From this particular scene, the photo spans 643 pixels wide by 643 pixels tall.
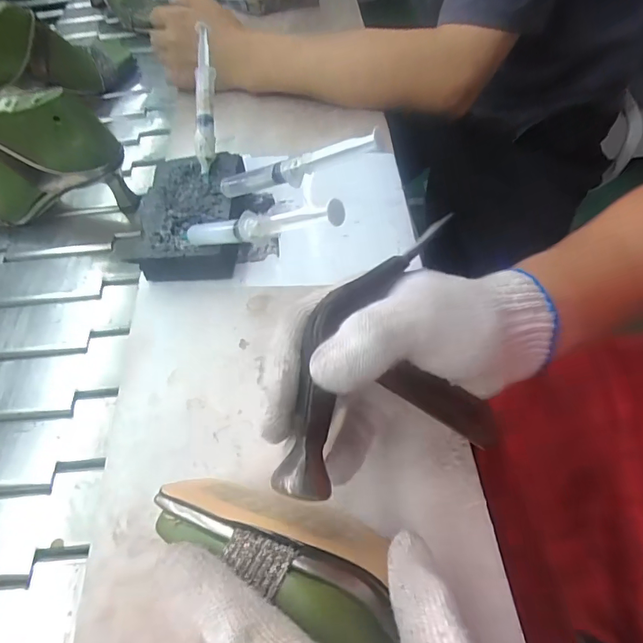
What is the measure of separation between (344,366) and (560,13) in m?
0.57

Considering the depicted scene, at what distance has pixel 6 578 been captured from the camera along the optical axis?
314 mm

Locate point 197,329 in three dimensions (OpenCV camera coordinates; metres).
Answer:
(-0.101, 0.006, 0.347)

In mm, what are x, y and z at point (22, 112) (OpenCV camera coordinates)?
(-286, -199, 406)

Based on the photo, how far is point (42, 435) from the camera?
1.207ft

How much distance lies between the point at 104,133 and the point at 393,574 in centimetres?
46.6

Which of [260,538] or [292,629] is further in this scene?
[260,538]

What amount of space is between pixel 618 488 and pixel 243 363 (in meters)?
0.32

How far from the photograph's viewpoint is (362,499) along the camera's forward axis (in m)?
0.27

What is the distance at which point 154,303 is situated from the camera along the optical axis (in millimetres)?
365

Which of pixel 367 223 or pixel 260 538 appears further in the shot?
pixel 367 223

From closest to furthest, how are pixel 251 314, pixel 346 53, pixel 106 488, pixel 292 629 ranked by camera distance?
pixel 292 629
pixel 106 488
pixel 251 314
pixel 346 53

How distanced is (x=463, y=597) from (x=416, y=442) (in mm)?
89

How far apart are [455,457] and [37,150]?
1.571 ft

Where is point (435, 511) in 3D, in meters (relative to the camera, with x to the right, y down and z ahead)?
(0.072, 0.119, 0.266)

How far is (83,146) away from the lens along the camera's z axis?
1.418ft

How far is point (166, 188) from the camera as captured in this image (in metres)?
0.39

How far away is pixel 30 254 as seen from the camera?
1.611ft

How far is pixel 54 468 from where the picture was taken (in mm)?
352

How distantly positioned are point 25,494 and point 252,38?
0.50 metres

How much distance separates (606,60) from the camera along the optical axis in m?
0.61

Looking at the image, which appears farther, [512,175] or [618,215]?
[512,175]

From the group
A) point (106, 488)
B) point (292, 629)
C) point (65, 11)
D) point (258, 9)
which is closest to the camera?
point (292, 629)
